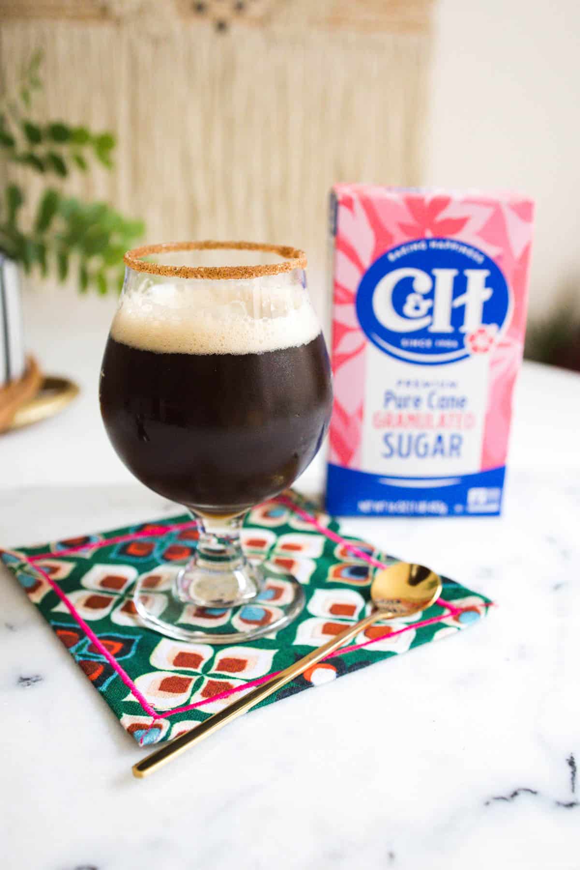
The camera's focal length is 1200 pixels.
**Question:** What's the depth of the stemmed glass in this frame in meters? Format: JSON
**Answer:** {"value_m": 0.467}

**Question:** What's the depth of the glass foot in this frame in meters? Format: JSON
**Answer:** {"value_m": 0.500}

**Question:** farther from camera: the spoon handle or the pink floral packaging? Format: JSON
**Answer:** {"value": "pink floral packaging"}

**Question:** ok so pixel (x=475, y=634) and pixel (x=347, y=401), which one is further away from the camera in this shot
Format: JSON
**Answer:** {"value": "pixel (x=347, y=401)"}

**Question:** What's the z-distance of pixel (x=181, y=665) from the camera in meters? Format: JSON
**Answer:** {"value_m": 0.464}

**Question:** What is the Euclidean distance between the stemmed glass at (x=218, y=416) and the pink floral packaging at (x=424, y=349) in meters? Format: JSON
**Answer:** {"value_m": 0.158}

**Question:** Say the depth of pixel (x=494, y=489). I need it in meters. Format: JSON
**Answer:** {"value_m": 0.610}

